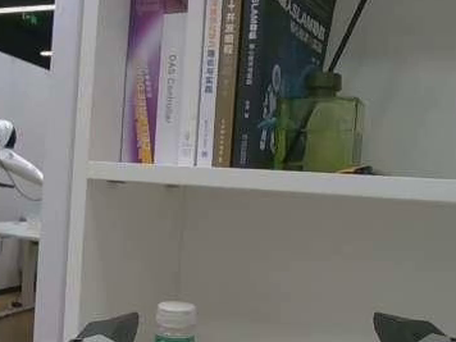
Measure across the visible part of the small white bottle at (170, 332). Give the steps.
Actual size ≈ 3.8 cm
Edge pixels: (157, 332), (194, 333)
Size in the image = sqrt((194 - 157)^2 + (333 - 332)^2) = 37 px
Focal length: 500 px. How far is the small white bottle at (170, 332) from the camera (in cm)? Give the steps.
Depth = focal length * actual size / size in the image = 500 * 3.8 / 37 = 51.4 cm
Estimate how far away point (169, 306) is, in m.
0.516
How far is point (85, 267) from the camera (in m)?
0.526
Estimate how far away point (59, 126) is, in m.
0.816
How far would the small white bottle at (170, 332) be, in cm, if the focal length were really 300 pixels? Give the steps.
Depth = focal length * actual size / size in the image = 300 * 3.8 / 37 = 30.8 cm
